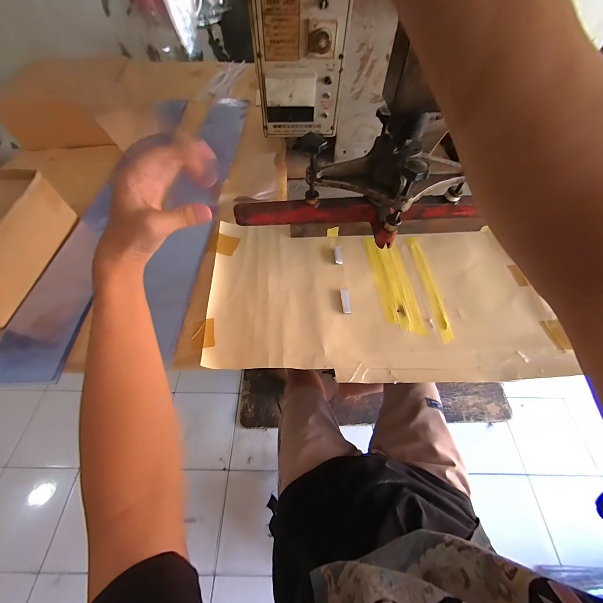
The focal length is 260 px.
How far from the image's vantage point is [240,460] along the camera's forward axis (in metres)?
1.133

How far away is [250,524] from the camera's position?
1013mm

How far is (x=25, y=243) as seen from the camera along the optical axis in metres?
0.412

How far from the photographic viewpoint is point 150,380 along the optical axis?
26.1 centimetres

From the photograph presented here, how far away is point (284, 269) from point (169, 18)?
1.829 m

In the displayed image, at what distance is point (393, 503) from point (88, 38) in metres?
2.459

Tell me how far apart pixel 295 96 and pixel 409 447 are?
72.3 centimetres

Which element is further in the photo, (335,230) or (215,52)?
(215,52)

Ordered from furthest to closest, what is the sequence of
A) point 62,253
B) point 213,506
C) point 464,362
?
point 213,506, point 62,253, point 464,362

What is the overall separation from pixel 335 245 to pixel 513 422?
1389 mm

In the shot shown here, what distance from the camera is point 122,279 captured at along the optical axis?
0.252 meters

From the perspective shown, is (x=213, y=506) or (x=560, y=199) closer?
(x=560, y=199)

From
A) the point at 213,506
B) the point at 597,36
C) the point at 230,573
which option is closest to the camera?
the point at 230,573

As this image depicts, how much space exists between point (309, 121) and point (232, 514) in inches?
53.39

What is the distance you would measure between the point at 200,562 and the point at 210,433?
0.427 meters

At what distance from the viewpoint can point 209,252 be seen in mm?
482

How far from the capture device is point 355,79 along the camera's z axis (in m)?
0.513

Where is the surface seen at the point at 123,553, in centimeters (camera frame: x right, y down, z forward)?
(-13.5, 19.1, 19.7)

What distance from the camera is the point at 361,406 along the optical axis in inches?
48.39

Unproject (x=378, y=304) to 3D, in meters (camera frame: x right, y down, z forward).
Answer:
(0.126, 0.005, 0.425)

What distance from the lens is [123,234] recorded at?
250 mm

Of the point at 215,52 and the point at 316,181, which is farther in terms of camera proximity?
the point at 215,52

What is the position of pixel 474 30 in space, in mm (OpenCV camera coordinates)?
(85, -133, 128)
